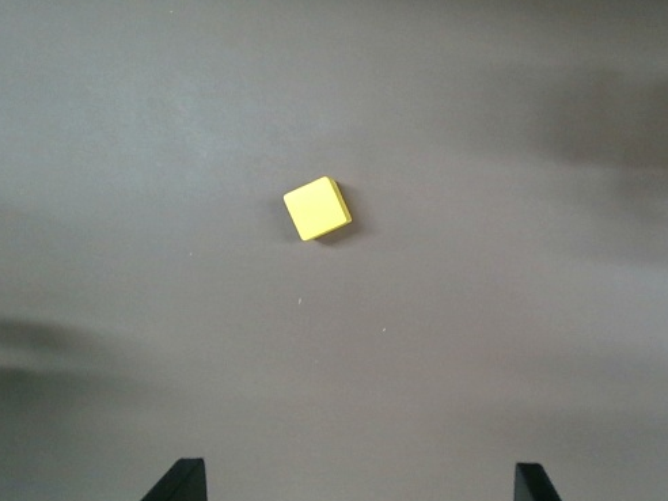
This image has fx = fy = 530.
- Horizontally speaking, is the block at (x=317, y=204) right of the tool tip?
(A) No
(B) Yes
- A
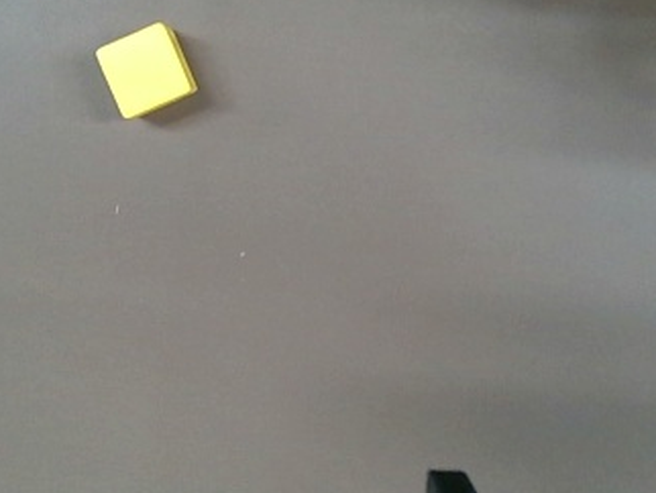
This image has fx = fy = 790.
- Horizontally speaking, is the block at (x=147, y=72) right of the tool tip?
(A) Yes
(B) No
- B
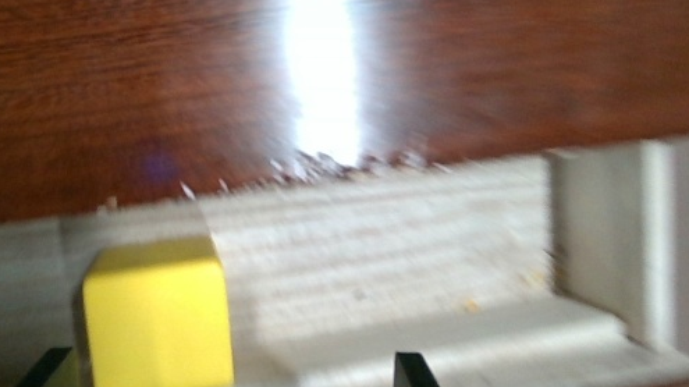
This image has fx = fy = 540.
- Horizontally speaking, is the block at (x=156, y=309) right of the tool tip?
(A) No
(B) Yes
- A
